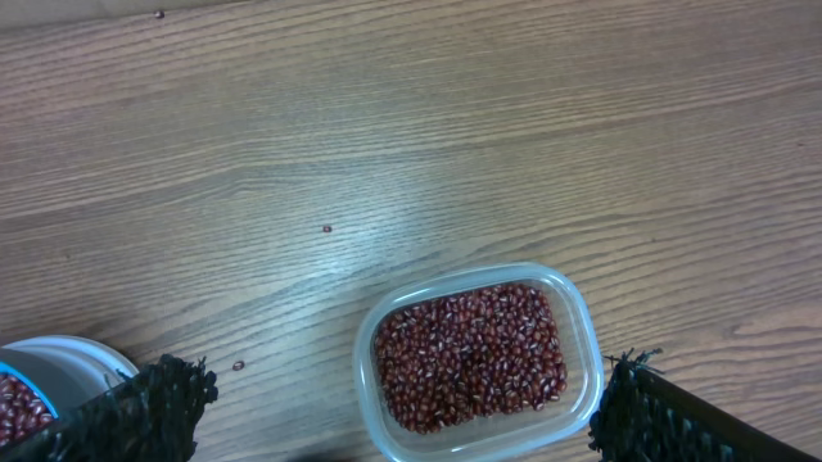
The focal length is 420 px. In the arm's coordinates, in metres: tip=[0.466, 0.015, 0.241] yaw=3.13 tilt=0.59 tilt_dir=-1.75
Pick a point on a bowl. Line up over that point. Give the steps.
Bowl: at (492, 438)
Spot straight below the gripper: (377, 323)
Offset right in the image ≈ 0.078 m
Offset up in the image ≈ -0.075 m
Image right, in the arm's axes = (cos(yaw), sin(yaw)) = (cos(3.13), sin(3.13)) = (-1.000, 0.012)
Image up, in the arm's axes = (-sin(yaw), cos(yaw)) = (-0.012, -1.000)
Move = offset right · image right + offset up · image up = 0.078 · (-1.000, 0.012) + (-0.075) · (-0.012, -1.000) = (-0.077, 0.076) m
Target = tip + move = (0.466, 0.015) + (-0.077, 0.076) = (0.389, 0.091) m
Distance to move = √((-0.077)² + 0.076²) = 0.108 m
Already lined up (within 0.02 m)? 0.108 ≥ 0.02, so no
